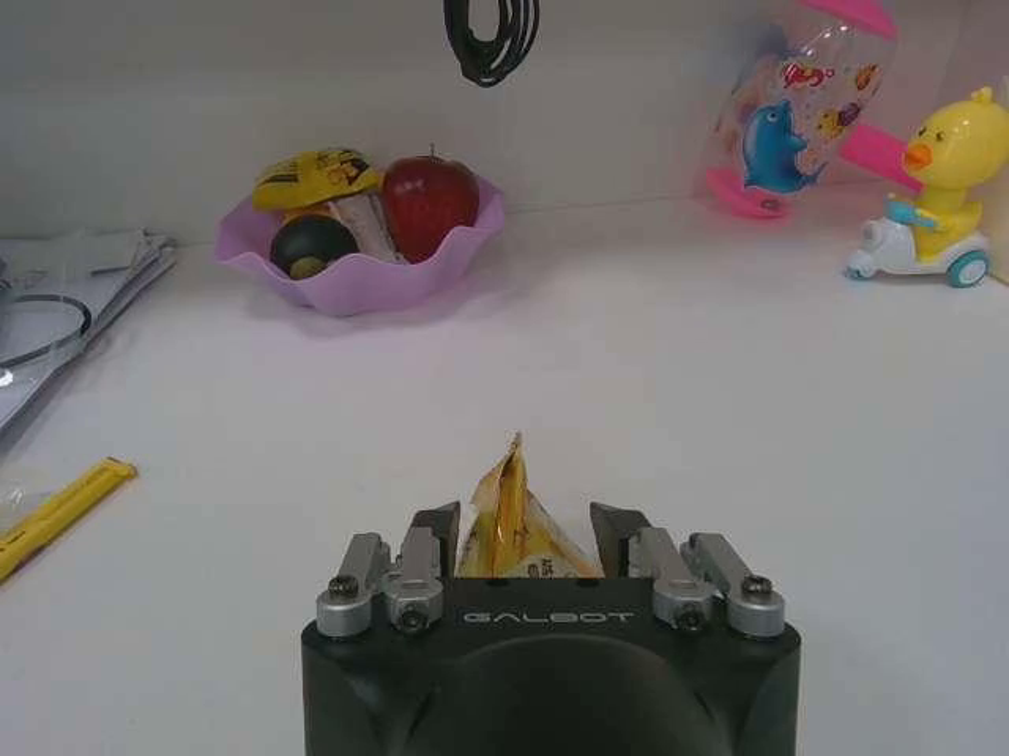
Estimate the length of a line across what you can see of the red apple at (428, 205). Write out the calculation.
Real size ≈ 7.4 cm
Opposite edges: (384, 217), (479, 192)
Size in the image = √((479 - 384)² + (217 - 192)²) = 98 px
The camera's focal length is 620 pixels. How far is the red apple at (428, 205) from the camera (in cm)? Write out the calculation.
Distance = focal length · real size / size in the image = 620 · 7.4 / 98 = 46.8 cm
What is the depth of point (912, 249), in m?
0.422
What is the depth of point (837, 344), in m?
0.385
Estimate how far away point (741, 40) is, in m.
0.530
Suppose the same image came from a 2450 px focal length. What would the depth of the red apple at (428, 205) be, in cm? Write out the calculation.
Distance = focal length · real size / size in the image = 2450 · 7.4 / 98 = 185.0 cm
